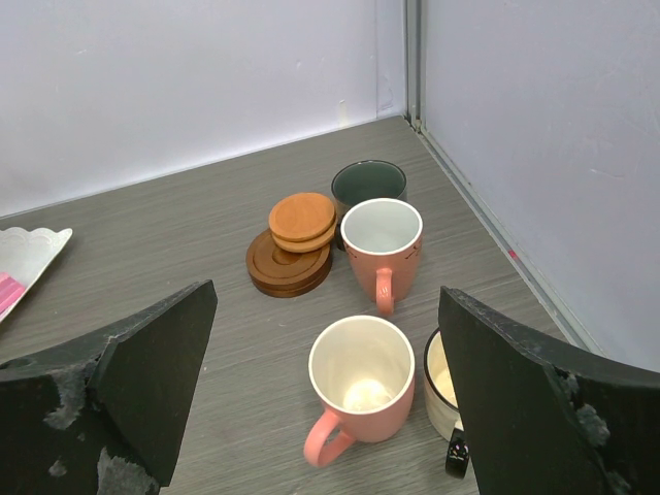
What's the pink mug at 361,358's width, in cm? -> 7.4 centimetres
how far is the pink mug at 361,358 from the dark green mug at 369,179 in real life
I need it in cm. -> 23.9 centimetres
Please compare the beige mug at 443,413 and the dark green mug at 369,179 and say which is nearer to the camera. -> the beige mug
